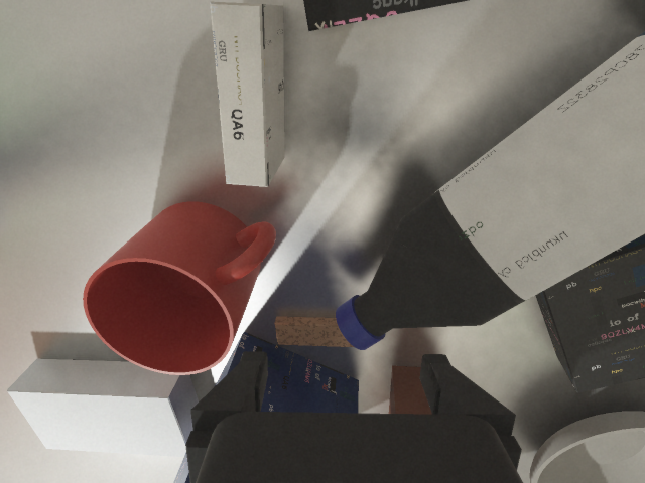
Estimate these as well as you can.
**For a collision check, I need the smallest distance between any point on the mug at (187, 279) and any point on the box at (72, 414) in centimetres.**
7.2

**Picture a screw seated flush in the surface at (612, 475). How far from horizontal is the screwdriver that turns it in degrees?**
67

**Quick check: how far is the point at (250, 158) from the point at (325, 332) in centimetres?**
14.6

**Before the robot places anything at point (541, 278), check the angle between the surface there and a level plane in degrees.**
19

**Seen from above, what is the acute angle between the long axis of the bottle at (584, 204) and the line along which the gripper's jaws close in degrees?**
46

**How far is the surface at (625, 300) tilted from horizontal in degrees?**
0

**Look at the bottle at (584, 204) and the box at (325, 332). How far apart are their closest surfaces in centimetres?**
2.2

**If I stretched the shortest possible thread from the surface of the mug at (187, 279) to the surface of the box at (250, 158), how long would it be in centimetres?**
2.8

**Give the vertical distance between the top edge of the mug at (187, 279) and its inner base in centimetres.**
6.5

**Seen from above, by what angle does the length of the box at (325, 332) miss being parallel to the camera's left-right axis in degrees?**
3

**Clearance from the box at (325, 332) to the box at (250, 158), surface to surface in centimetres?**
11.8

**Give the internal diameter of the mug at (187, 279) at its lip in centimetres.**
7.6

